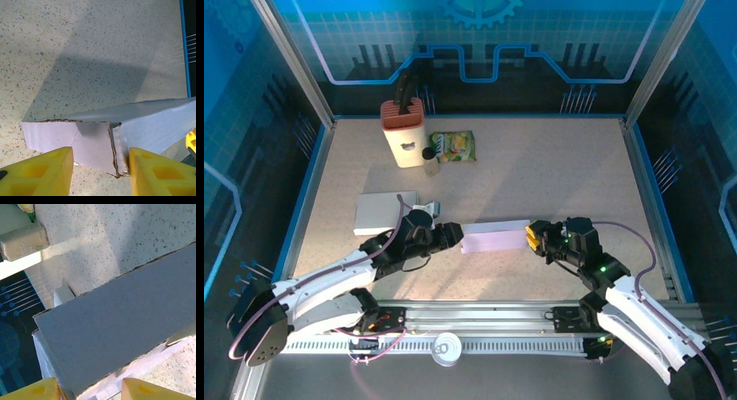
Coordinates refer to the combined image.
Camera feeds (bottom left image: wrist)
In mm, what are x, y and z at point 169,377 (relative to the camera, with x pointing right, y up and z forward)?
(85, -90, 299)

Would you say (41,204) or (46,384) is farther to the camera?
(41,204)

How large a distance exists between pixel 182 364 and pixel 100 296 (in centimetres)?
19.7

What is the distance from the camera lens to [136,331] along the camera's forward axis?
9.3cm

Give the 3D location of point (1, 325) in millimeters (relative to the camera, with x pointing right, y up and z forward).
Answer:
(-335, -80, 848)

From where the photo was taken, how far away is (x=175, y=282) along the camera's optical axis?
10.6 cm

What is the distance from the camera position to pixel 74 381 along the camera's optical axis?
3.25 inches

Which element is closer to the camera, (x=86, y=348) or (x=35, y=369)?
(x=86, y=348)

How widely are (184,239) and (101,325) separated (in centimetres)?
12.5

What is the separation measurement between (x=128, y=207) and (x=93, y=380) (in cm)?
18.2

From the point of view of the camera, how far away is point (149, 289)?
0.10m

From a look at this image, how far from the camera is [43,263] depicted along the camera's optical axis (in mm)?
586

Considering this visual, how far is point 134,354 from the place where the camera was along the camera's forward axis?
8.9 centimetres

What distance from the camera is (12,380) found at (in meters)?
0.78

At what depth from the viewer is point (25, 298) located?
90.4 cm

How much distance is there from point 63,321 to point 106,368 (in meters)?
0.02

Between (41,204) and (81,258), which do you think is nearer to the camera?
(81,258)
